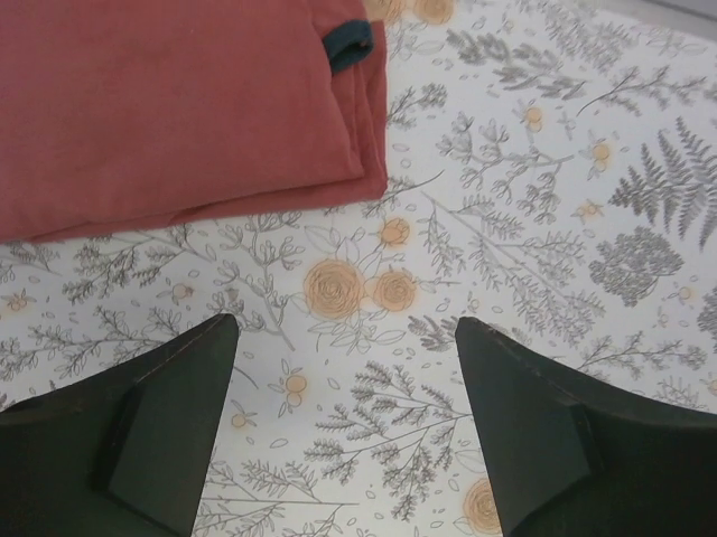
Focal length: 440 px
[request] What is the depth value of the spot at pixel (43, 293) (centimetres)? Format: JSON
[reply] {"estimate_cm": 26.6}
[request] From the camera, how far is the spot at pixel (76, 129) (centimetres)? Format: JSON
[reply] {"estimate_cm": 24.6}
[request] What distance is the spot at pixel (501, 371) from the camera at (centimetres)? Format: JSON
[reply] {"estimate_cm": 10.8}
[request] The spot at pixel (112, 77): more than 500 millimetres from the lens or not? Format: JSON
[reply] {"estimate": false}
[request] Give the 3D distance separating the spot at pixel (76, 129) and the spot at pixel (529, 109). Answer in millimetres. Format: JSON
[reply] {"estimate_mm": 293}
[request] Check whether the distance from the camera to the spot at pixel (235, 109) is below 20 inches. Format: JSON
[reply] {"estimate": true}
